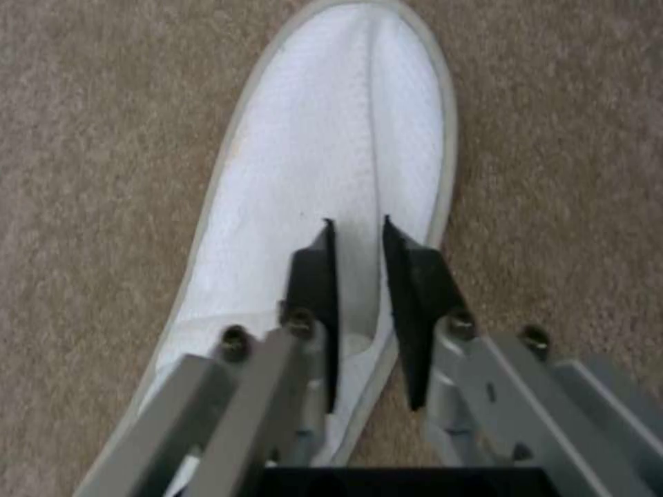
**Could you estimate how far the spot at pixel (x=207, y=139) is from the camera? (Unit: millimetres) Tell me briefly.**
About 198mm from the camera.

**Find the depth of the spot at pixel (x=434, y=297). (Unit: millimetres) Answer in a sentence.**
It's about 94mm away.

**Depth comparison between the spot at pixel (x=92, y=177) and the spot at pixel (x=275, y=248): which is farther? Answer in a sentence.**
My answer is the spot at pixel (x=92, y=177).

**What margin of depth does the spot at pixel (x=42, y=348) have over the spot at pixel (x=217, y=257)? (Unit: millimetres) Answer in a sentence.**
The gap is 30mm.

**Estimate the distance from the camera to the spot at pixel (x=193, y=92). (Unit: millimetres) Tell me briefly.**
Somewhere near 207mm.

**The spot at pixel (x=434, y=297) is how far from the spot at pixel (x=92, y=177)? (Unit: millimetres) Tell me briefly.**
Roughly 208mm.

